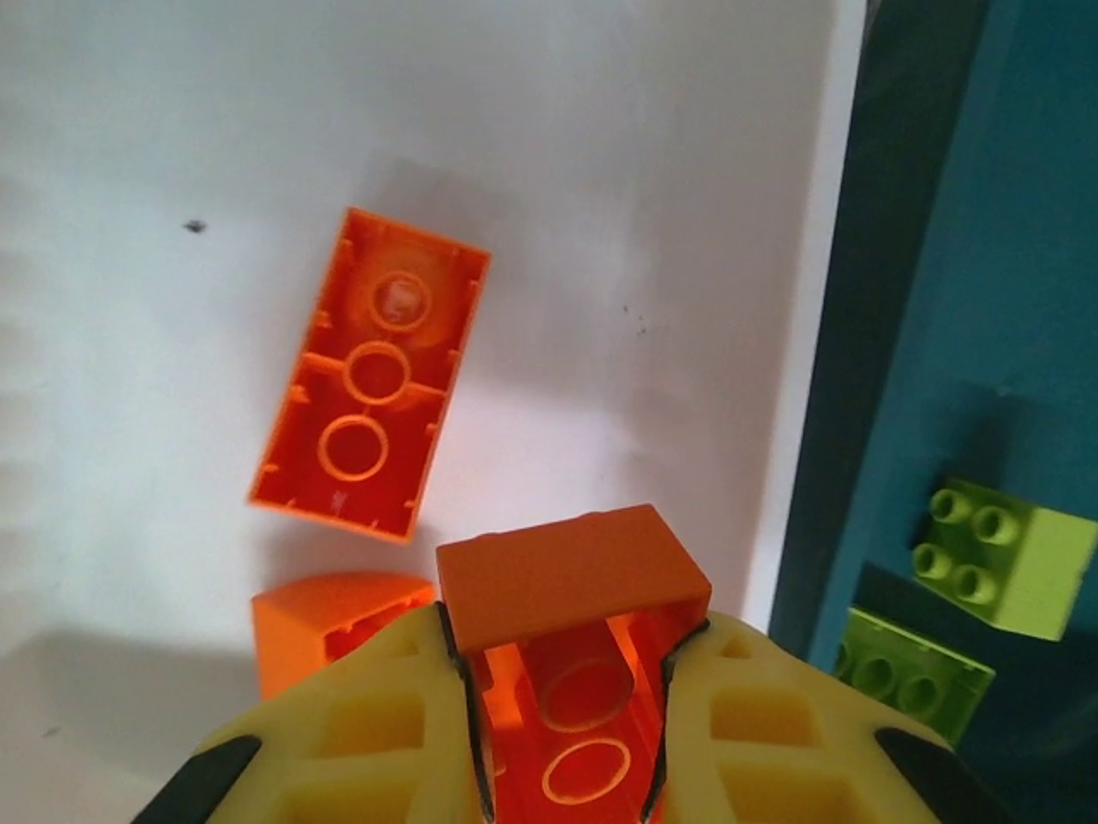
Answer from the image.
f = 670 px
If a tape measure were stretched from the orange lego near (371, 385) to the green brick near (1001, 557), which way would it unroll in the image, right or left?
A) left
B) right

B

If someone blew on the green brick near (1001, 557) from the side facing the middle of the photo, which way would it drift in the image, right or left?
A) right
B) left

A

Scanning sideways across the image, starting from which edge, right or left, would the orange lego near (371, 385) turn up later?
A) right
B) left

A

